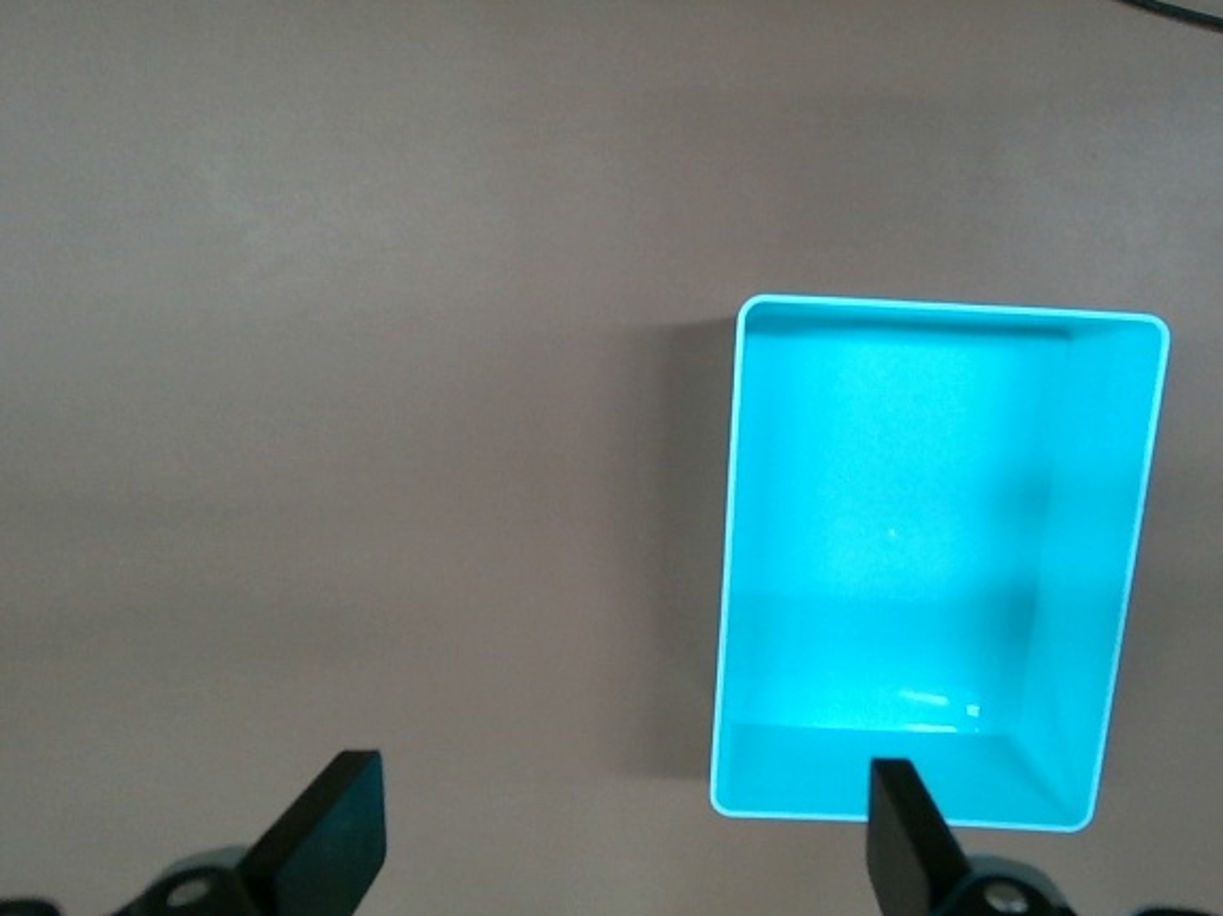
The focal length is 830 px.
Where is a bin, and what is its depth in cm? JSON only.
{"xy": [1110, 575], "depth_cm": 50.2}
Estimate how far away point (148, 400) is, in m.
0.57
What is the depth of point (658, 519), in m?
0.58
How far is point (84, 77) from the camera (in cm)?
52.7
